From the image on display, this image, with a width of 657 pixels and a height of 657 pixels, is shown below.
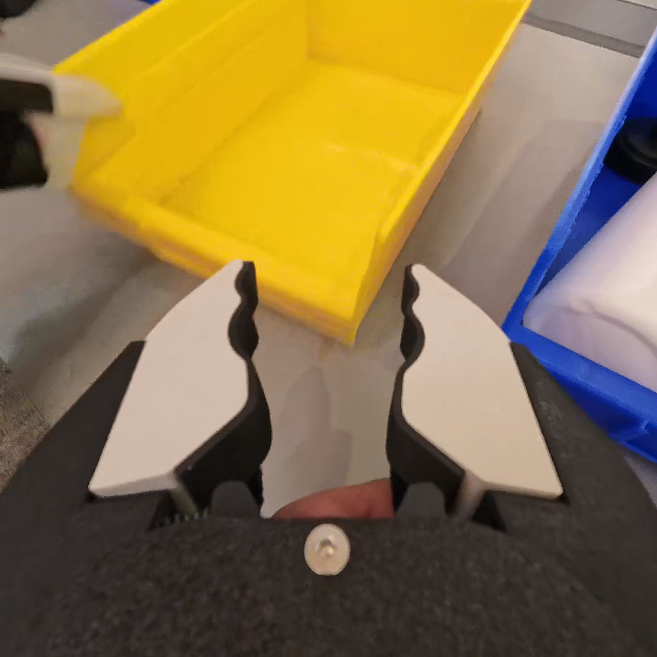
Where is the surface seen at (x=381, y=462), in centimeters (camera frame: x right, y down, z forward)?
(2.8, 6.7, 19.6)

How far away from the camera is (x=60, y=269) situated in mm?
260

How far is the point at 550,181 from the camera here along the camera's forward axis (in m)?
0.276

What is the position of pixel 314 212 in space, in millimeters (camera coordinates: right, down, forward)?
(-10, -90, 273)

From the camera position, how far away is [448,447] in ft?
0.224

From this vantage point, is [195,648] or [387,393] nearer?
[195,648]

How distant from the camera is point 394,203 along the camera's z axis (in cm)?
27.4

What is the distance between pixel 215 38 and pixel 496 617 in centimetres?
34.4

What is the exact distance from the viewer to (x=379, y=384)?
8.43 inches

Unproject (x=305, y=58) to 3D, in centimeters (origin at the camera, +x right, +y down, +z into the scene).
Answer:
(-2.3, -27.8, 35.1)

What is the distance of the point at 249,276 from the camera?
0.119m

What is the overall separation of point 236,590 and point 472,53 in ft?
1.242

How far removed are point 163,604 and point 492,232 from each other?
0.891ft

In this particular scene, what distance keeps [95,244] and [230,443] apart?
265 mm

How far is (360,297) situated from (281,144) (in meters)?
0.202

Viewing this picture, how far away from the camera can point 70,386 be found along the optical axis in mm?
222

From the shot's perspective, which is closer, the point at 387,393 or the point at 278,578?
the point at 278,578

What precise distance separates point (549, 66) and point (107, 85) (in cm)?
39.9

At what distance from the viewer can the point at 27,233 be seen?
10.86 inches

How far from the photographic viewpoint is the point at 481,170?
0.935 feet
